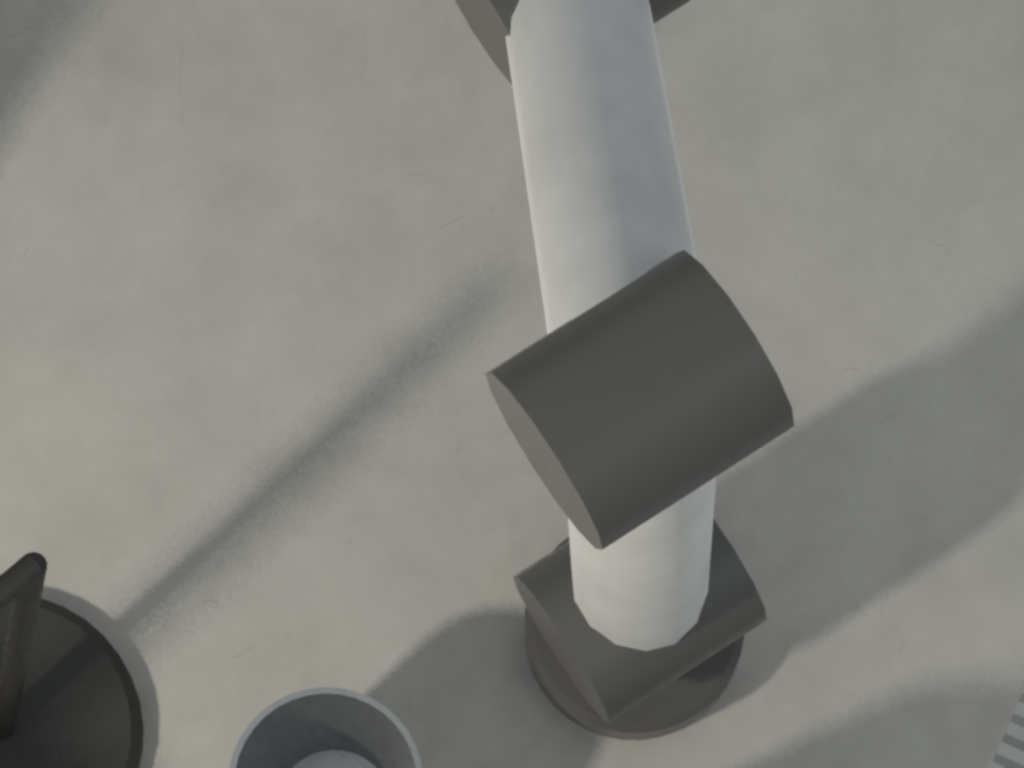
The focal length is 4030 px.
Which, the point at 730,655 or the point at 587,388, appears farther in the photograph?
the point at 730,655

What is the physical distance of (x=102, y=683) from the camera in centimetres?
197.9

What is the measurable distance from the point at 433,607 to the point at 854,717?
21.5 centimetres

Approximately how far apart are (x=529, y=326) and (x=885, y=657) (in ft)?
0.801

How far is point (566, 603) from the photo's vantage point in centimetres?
186.1

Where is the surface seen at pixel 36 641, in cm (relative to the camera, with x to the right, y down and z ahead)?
(-23.4, 12.7, 198.3)

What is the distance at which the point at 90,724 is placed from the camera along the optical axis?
1974 millimetres

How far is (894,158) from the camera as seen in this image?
205.7 cm

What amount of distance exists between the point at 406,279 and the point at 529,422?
1.714 feet

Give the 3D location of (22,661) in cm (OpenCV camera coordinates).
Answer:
(-22.6, 12.8, 186.0)

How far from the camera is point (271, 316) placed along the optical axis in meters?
2.038

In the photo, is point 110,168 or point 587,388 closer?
point 587,388

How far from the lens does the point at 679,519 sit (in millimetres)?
1634

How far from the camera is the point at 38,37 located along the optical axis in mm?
2070

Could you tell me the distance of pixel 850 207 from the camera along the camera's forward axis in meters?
2.051

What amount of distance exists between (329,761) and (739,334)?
0.532 meters

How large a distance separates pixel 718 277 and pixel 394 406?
0.177m

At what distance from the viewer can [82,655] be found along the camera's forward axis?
1982 mm

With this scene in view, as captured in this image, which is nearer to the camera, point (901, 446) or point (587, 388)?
point (587, 388)

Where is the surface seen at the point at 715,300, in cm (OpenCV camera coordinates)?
(7.7, -3.2, 152.9)

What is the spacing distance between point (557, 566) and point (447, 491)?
154 mm
